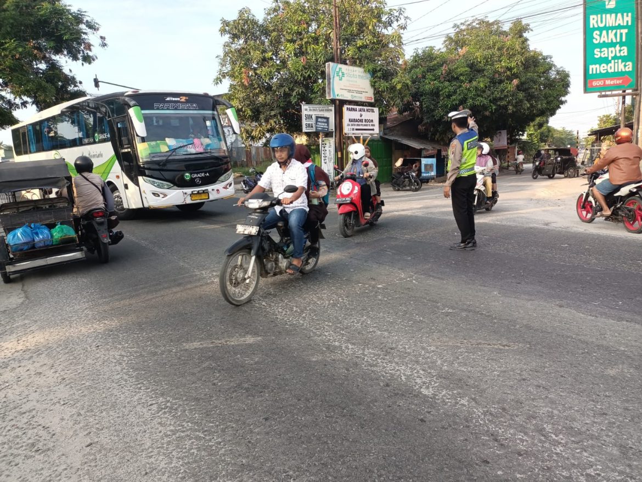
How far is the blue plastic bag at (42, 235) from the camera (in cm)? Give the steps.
Edges: (38, 223), (38, 248)
True span ≈ 34.1 cm
Span in the image = 248 - 223 = 25 px
Focal length ≈ 450 px
Distance from the camera = focal length · true span / span in the image = 450 · 34.1 / 25 = 613.8 cm
